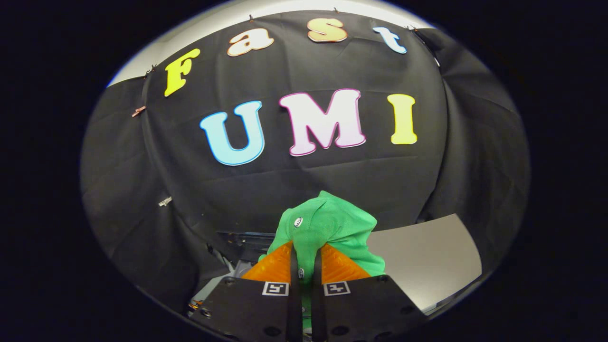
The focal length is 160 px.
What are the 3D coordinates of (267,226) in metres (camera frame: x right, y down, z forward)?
(-0.254, 0.358, 0.918)

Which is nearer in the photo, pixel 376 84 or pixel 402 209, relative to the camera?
pixel 376 84

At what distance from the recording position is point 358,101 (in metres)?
0.601

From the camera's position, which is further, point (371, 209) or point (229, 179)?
point (371, 209)

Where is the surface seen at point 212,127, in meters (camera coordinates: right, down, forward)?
(-0.466, -0.280, 0.622)

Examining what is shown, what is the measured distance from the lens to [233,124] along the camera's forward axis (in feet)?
2.054

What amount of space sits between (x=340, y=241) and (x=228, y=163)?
73.9 centimetres

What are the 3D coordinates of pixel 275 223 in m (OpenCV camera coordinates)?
(-0.197, 0.324, 0.906)

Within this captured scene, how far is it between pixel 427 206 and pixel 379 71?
3.342ft

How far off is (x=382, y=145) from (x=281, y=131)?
492 millimetres

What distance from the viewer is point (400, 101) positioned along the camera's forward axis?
1.900 feet

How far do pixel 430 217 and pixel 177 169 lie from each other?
1733 mm

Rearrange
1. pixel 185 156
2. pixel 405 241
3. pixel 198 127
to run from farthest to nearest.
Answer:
1. pixel 185 156
2. pixel 198 127
3. pixel 405 241

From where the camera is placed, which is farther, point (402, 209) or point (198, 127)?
point (402, 209)

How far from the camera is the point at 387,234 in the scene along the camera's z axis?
34.3 cm

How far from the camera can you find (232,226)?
3.011ft

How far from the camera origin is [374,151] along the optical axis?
0.717 metres

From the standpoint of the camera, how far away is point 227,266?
111.5 cm

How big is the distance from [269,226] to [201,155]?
628 millimetres

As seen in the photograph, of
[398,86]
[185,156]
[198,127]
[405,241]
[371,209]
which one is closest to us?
[405,241]

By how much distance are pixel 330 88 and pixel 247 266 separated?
934mm

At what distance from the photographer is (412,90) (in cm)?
53.2

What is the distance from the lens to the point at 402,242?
31.0 cm
